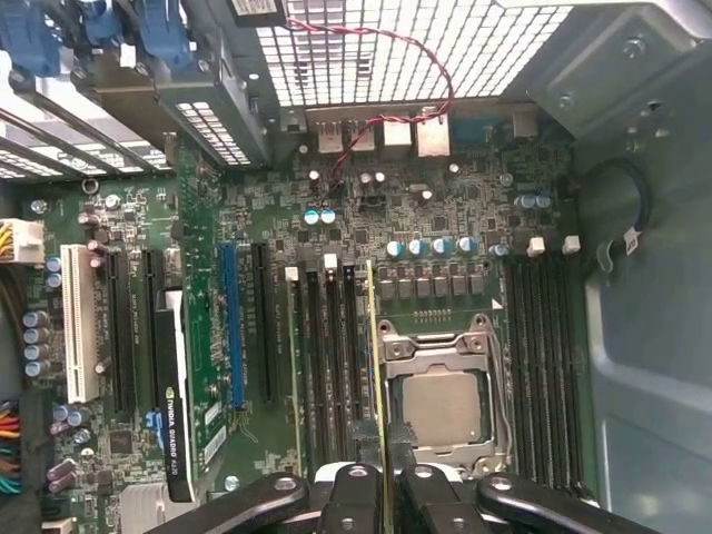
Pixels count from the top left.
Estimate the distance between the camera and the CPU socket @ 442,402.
0.246 m
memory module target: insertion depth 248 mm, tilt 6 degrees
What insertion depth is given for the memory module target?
The insertion depth given is 248 mm.
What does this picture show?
It shows the inside of an open computer case, with a green circuit board and a gripper at the bottom edge holding a thin memory stick seen edge-on.
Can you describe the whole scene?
The view looks into an open metal computer case with a green motherboard covered in slots, chips and connectors. An NVIDIA Quadro graphics card stands on the left, and a square metal processor sits in its socket right of centre. A black gripper reaches in from the bottom, holding a thin board edge-on, and a red and black twisted wire runs near the top.
